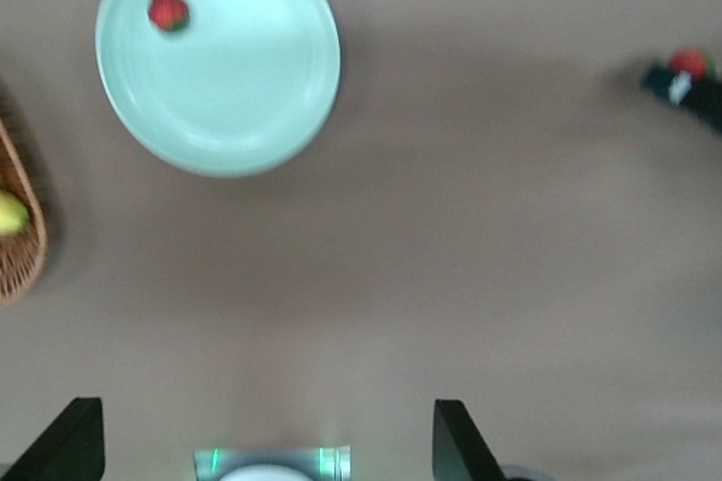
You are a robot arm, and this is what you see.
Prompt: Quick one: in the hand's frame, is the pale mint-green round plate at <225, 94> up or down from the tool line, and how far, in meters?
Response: Up: 0.126 meters.

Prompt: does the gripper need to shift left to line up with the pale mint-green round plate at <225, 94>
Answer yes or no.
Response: Yes.

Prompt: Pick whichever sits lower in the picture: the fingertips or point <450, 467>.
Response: Point <450, 467>.

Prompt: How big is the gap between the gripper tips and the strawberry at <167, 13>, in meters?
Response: 0.352 meters.

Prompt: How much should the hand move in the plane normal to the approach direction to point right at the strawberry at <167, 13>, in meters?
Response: Left: 0.097 meters, up: 0.183 meters.

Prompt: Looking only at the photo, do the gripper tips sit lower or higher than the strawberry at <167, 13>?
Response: Lower.

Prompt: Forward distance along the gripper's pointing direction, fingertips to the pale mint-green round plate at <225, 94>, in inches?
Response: 13.2 inches.

